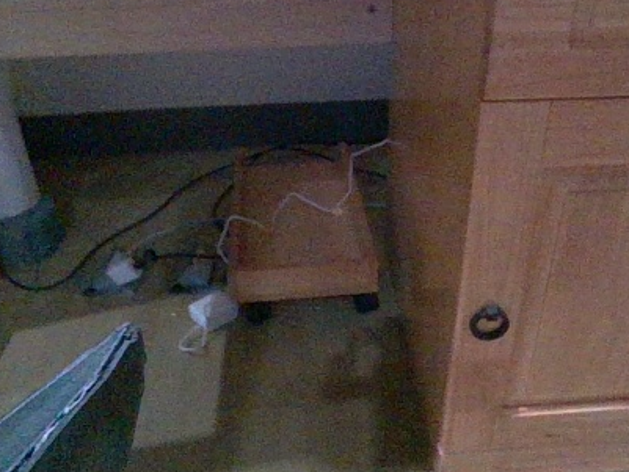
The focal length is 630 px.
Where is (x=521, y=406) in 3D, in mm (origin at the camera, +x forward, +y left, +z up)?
(704, -235, -193)

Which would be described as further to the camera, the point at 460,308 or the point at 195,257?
the point at 195,257

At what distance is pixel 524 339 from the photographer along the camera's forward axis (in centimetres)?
65.3

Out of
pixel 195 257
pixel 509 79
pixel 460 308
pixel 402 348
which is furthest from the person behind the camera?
pixel 195 257

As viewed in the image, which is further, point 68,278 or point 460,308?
point 68,278

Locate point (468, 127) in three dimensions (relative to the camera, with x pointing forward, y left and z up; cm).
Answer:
(55.0, -13.8, 9.7)

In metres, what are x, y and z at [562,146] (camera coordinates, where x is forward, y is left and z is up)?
(0.524, -0.213, 0.077)

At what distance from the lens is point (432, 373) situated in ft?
2.510

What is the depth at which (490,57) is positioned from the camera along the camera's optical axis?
1.583 ft

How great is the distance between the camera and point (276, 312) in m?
1.086

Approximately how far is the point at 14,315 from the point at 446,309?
2.589 ft

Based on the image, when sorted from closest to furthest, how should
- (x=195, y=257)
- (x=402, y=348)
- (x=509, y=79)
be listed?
(x=509, y=79)
(x=402, y=348)
(x=195, y=257)

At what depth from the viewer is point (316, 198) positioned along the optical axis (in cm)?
125.3

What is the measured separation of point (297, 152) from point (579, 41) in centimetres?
101.2

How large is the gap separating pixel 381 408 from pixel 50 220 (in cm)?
75.1

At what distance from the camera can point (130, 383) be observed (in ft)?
0.319

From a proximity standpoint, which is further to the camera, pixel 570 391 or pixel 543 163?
pixel 570 391

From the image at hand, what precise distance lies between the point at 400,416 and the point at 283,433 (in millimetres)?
166

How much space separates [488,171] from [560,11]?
0.145 meters

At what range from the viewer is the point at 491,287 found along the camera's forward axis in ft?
2.020

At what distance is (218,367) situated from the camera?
99.0 cm

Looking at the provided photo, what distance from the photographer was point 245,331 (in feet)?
3.451

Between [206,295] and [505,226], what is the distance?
0.672 metres
